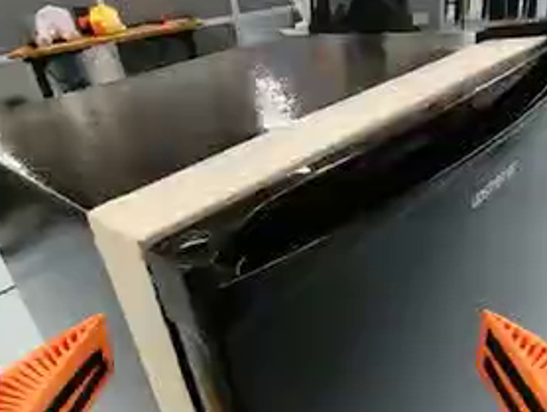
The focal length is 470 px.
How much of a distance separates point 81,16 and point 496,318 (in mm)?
2972

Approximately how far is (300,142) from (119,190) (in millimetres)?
95

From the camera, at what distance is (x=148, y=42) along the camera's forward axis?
9.718 feet

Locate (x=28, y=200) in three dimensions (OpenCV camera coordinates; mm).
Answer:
(-143, -3, 280)

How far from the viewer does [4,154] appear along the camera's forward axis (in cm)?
31.5

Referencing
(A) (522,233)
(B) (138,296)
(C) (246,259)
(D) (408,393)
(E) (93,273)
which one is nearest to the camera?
(C) (246,259)

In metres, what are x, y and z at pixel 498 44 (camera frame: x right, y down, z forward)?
(0.200, -0.142, 0.413)

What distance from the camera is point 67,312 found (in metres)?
0.32

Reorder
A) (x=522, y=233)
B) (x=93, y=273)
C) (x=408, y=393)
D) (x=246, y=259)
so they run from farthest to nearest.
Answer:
1. (x=522, y=233)
2. (x=408, y=393)
3. (x=93, y=273)
4. (x=246, y=259)

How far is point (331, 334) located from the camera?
0.719 ft

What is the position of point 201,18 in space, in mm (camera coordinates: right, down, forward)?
(-466, -1217, 3132)

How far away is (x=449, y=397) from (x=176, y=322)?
255mm

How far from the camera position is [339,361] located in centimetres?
22.9

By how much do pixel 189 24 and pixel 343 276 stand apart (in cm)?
287.8

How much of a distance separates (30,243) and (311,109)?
20.8cm

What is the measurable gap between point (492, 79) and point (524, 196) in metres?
0.10

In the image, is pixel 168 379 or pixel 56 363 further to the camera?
pixel 168 379

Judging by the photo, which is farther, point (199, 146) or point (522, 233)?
point (522, 233)

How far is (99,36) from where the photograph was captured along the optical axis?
100.59 inches

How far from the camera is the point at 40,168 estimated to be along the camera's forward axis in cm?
27.9

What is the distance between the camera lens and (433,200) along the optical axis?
0.838ft

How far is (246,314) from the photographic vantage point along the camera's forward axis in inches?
7.05

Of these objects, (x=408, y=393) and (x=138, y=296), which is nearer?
(x=138, y=296)
